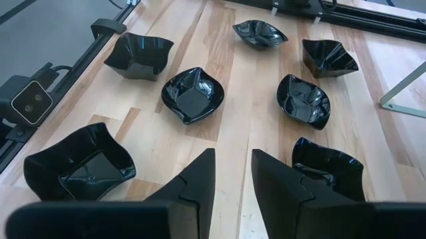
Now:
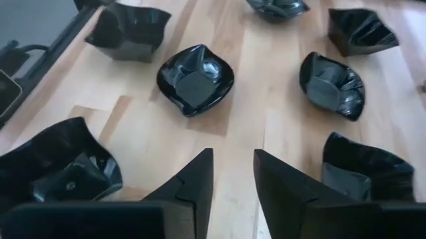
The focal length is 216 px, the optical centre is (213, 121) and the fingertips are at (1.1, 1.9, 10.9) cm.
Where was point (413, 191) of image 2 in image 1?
[362, 185]
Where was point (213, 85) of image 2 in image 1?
[207, 100]
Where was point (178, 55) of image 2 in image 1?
[179, 75]
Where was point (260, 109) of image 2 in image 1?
[245, 119]
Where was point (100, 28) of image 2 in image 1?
[115, 53]
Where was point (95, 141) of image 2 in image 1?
[115, 142]
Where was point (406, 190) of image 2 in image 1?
[359, 185]
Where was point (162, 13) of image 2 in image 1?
[166, 42]
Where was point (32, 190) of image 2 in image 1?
[59, 180]
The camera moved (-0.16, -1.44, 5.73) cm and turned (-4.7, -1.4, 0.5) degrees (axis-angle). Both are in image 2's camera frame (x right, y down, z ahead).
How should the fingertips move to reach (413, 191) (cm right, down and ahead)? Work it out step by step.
Same point in image 1: (362, 185)
Lens distortion: small
Without the rotation = (362, 185) rotated by (4.7, 1.4, -0.5) degrees = (367, 166)
Shift in x = 367 − 413 = -46 px
Pixels from centre = 367 − 213 = 154 px
Depth = (focal length × move right − pixels from centre × move ahead) ÷ shift = (216 × (-0.16) − 154 × 5.73) ÷ (-46) = (-34.56 − 882.42) ÷ (-46) = -916.98 ÷ (-46) = 19.9 cm
Right of the camera ≈ 18.6 cm
Down from the camera ≈ 6.6 cm
Offset = (right, down, depth) − fingertips = (18.6, 6.6, 19.9) − (1.1, 1.9, 10.9) = (17.5, 4.7, 9.0) cm
Would the fingertips close on that exact spot? no
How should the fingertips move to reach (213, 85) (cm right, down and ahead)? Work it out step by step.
Same point in image 1: (207, 100)
Lens distortion: small
Without the rotation = (207, 100) rotated by (4.7, 1.4, -0.5) degrees = (212, 82)
Shift in y = 82 − 85 = -3 px, too small to triangulate
Depth ≈ 26.2 cm
Right of the camera = (x − centre x) × depth ÷ focal length = (213 − 213) × 26.2 ÷ 216 = 0.0 cm
Down from the camera = (y − centre y) × depth ÷ focal length = (85 − 121) × 26.2 ÷ 216 = -4.4 cm
Offset = (right, down, depth) − fingertips = (0.0, -4.4, 26.2) − (1.1, 1.9, 10.9) = (-1.1, -6.3, 15.3) cm
Would the fingertips close on that exact spot? no
